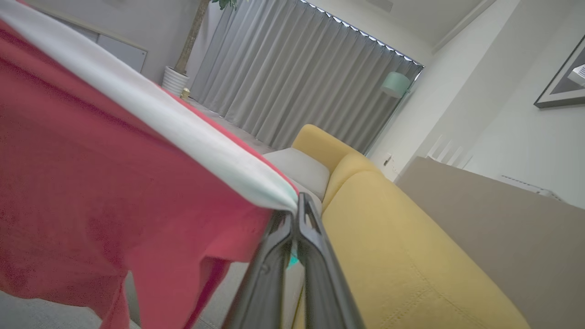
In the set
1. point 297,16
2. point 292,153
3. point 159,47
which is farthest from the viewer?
point 297,16

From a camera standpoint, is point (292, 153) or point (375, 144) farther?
point (375, 144)

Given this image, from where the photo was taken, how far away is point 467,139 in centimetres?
140.7

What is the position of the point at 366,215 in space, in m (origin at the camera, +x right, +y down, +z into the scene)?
(0.214, 0.096, 0.653)

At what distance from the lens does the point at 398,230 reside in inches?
19.60

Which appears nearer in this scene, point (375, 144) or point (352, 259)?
point (352, 259)

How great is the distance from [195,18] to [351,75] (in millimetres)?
2256

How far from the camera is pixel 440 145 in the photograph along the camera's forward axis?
1390 mm

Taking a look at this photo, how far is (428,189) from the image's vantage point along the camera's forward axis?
3.603 feet

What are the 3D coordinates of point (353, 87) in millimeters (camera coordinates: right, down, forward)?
(896, -1407, 3316)

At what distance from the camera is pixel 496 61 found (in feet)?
4.295

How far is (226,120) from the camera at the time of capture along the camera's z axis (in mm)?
3705

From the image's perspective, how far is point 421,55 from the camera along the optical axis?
9.941ft

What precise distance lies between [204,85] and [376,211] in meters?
3.932

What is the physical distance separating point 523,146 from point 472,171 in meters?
0.294

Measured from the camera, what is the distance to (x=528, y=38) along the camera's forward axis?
1.247m

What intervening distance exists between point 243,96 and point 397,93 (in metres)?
2.295

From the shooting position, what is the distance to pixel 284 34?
131.50 inches

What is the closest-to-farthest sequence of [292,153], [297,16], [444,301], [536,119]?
[444,301], [536,119], [292,153], [297,16]

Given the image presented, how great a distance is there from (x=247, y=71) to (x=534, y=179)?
3630 millimetres

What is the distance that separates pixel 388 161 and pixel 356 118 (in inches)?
62.14

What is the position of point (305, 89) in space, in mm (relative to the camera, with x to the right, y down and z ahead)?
(187, -1426, 3450)

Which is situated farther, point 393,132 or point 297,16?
point 297,16
